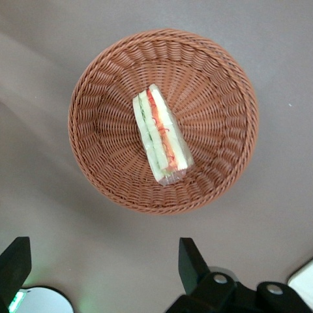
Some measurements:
Input: What move do the gripper fingers need, in their own frame, to reach the sandwich near column 160, row 136, in centimetres? Write numbers in words.
Output: Right six centimetres, up five centimetres, forward twenty centimetres.
Input: Depth estimate for the round reddish-brown basket near column 105, row 169, please. Report lengths in centimetres. Write numbers in words.
Output: Forty-six centimetres.
Input: does the gripper need to shift left to line up with the round reddish-brown basket near column 105, row 169
True or false?
Output: True.
